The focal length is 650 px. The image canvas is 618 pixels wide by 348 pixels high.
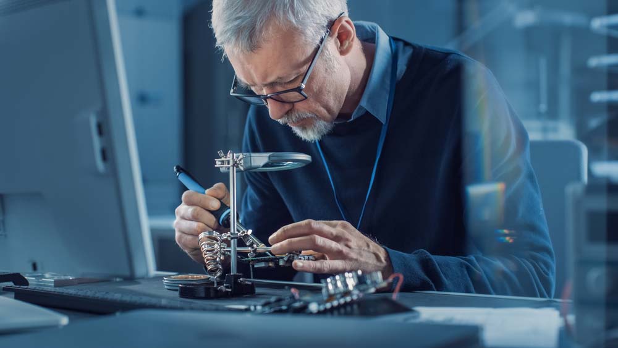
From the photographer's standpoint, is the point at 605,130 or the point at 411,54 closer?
the point at 411,54

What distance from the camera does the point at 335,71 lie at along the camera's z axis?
1438 millimetres

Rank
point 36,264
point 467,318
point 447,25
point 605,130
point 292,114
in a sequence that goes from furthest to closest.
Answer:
1. point 447,25
2. point 605,130
3. point 292,114
4. point 36,264
5. point 467,318

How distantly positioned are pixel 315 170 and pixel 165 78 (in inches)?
119

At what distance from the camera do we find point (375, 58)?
152 centimetres

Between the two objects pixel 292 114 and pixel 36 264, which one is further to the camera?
pixel 292 114

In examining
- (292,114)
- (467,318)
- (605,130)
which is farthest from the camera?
(605,130)

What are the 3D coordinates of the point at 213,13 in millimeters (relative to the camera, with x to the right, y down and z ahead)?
(-201, -336, 1356)

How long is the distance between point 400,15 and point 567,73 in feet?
3.11

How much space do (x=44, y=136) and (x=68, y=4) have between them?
202 millimetres

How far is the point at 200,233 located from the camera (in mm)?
1119

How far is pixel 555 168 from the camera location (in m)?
1.63

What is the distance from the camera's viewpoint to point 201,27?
4.41 m

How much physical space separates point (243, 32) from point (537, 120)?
2243 mm

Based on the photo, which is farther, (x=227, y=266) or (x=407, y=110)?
(x=407, y=110)

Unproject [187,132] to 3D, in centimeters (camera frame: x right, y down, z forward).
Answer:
(-85, -29, 451)

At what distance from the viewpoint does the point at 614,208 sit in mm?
554

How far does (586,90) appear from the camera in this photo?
9.77 ft

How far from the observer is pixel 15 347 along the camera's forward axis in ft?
1.82

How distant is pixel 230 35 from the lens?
1.29 meters

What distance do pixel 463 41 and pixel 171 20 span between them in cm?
201

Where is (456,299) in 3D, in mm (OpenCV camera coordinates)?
(211, 180, 925)

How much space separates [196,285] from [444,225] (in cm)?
72
